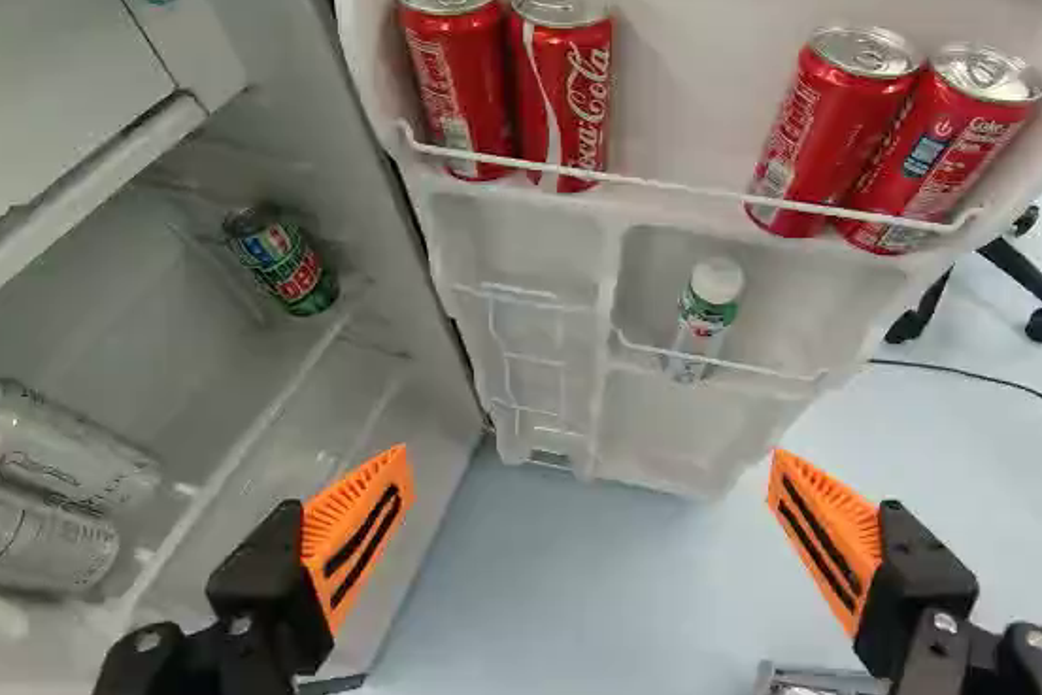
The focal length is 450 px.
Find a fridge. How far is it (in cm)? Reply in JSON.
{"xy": [170, 78], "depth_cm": 29.7}
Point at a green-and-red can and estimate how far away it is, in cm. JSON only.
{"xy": [272, 248], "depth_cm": 43.2}
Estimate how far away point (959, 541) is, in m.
0.805
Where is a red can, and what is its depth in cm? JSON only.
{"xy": [561, 31], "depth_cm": 22.5}
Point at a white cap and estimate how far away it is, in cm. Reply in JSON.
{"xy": [716, 278], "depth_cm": 36.0}
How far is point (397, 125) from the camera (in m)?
0.280
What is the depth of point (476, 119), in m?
0.271
